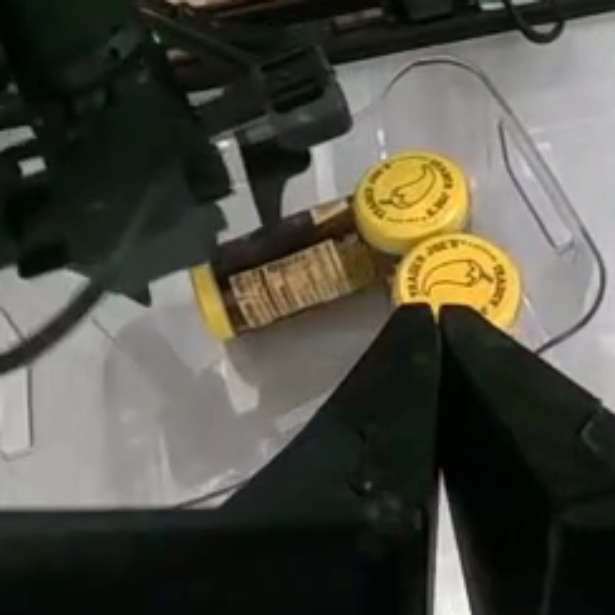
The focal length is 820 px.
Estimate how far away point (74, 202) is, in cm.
29.0
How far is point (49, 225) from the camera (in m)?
0.301
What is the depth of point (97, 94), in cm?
29.1
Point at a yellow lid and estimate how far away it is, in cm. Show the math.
Location: (414, 185)
Endpoints: (358, 221), (465, 177)
Apparent span = √((465 − 358)² + (221 − 177)²) = 116 px
Real span ≈ 4.9 cm
Distance = focal length × real span / apparent span = 820 × 4.9 / 116 = 34.6 cm
